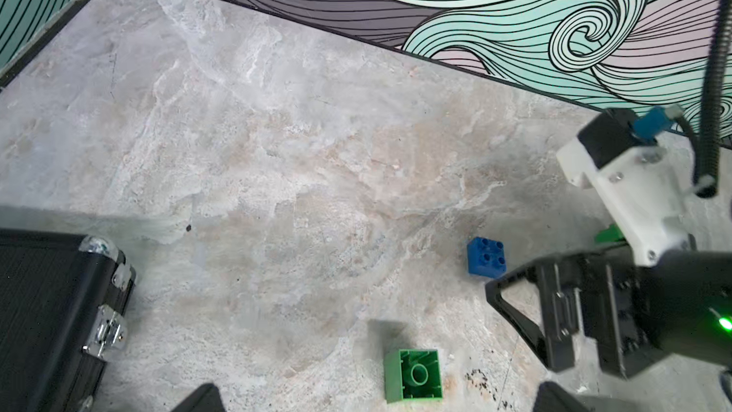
With 10 centimetres more along my pointing direction, would I still be short of the blue brick near (483, 250)?
(1) Yes
(2) No
1
Distance from the end of the fingers to the green brick near (412, 366), please.
(1) 33.9 centimetres
(2) 16.8 centimetres
2
How far must the end effector move forward until its tips are level with the black case near (12, 291)?
(1) 15.0 centimetres
(2) 8.3 centimetres
2
Sideways, where's the black case near (12, 291) compared to the fingertips?
(1) 20.8 centimetres to the right
(2) 20.8 centimetres to the left
2
Does the blue brick near (483, 250) appear on the right-hand side relative to the gripper?
(1) No
(2) Yes
2
